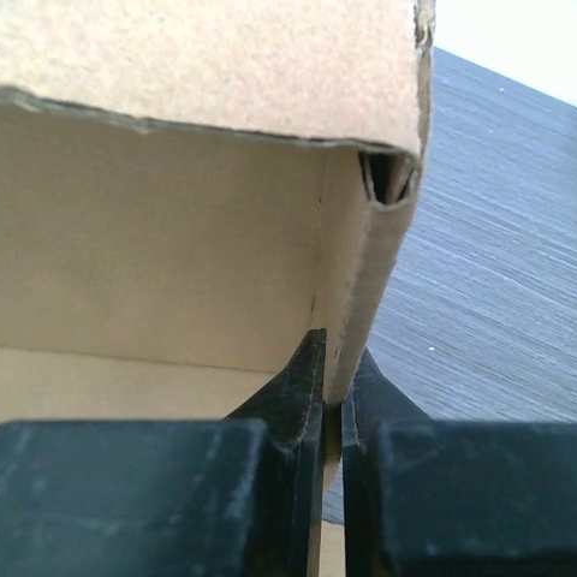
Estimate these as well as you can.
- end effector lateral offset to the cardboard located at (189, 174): 46 mm to the left
